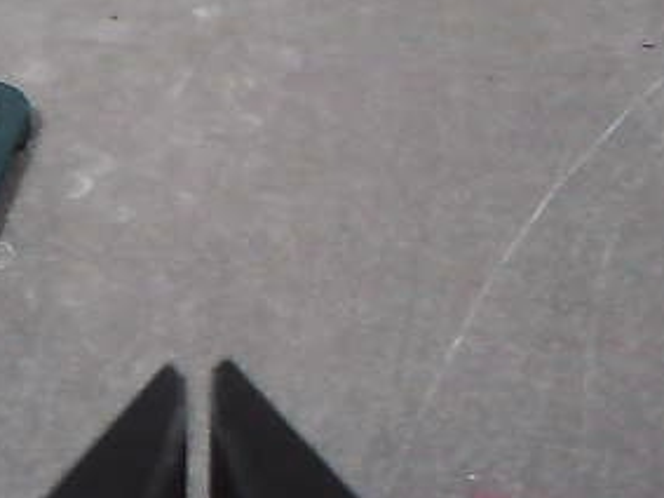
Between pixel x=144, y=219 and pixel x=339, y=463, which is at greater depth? Pixel x=144, y=219
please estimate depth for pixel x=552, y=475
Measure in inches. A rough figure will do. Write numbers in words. Eleven inches
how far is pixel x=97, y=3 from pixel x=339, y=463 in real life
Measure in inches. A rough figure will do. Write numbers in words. Ten inches
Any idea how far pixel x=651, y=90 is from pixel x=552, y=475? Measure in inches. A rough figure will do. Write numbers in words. Eight inches
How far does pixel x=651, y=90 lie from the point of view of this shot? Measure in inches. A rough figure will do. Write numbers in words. Seventeen inches
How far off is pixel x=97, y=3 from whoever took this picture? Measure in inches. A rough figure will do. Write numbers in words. Eighteen inches
